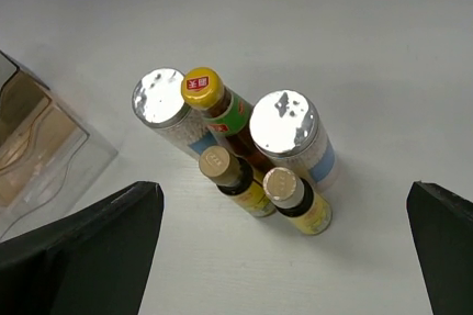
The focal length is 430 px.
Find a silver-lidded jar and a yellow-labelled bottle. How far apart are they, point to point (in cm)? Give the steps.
Silver-lidded jar: pixel (160, 108), depth: about 38.7 cm
Yellow-labelled bottle: pixel (232, 173), depth: about 35.8 cm
Offset across the image: about 8.7 cm
Depth offset = 38.7 - 35.8 = 2.9 cm
Straight-line distance = sqrt(offset across the image^2 + depth offset^2) = sqrt(8.7^2 + 2.9^2) = 9.2 cm
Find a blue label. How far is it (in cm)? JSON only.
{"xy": [319, 171], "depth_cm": 41.3}
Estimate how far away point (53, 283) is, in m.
0.083
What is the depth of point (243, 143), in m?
0.394
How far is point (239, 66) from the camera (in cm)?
55.7
